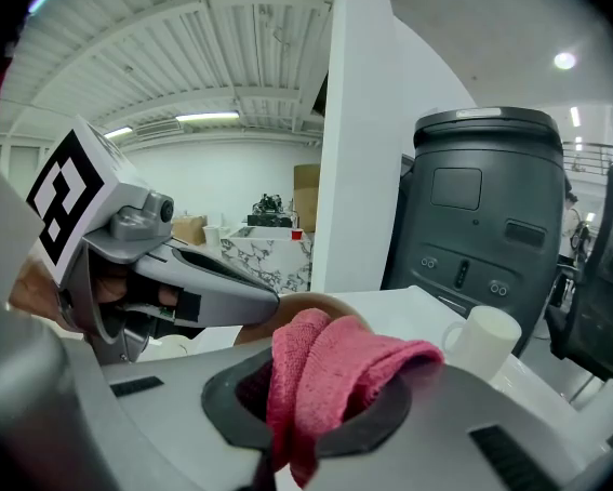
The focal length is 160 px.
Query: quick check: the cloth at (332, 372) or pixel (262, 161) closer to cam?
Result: cloth at (332, 372)
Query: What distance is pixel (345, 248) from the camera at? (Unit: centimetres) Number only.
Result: 54.5
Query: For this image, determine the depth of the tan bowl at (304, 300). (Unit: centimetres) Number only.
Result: 14.1
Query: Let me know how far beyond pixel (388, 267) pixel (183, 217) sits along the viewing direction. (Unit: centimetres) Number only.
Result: 252.2
